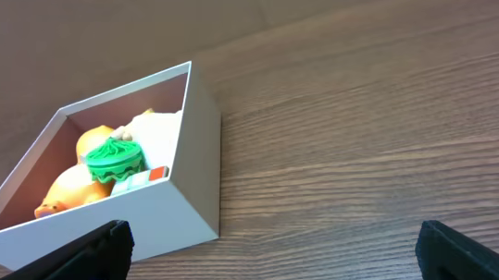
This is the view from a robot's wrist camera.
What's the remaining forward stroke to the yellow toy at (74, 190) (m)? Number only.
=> 0.168
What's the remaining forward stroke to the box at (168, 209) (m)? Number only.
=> 0.121
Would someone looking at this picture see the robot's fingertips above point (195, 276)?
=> yes
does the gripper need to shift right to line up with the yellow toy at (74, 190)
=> no
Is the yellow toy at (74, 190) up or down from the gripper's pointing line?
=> down
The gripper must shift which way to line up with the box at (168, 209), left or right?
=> left
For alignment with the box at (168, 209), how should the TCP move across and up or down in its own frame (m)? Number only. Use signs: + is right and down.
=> [-0.083, 0.090]
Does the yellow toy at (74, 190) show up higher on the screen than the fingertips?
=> yes
